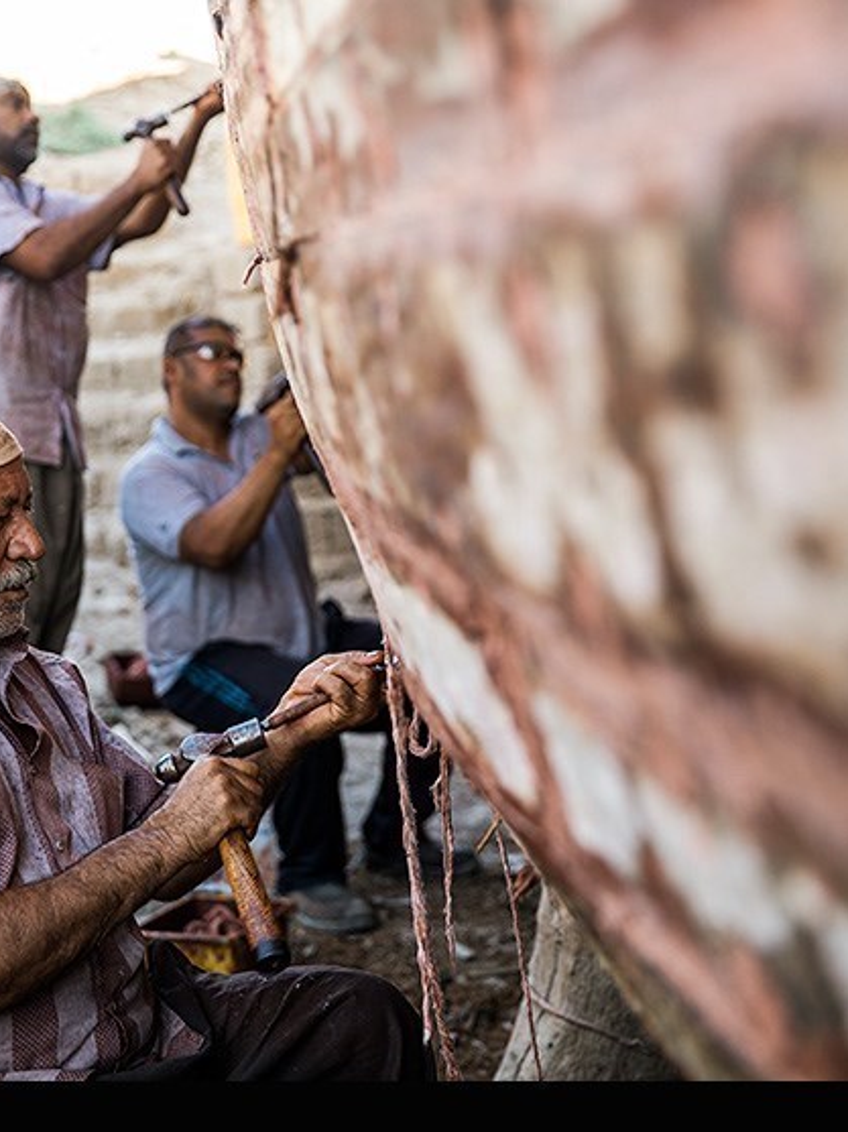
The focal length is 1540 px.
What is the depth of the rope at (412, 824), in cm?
138.4
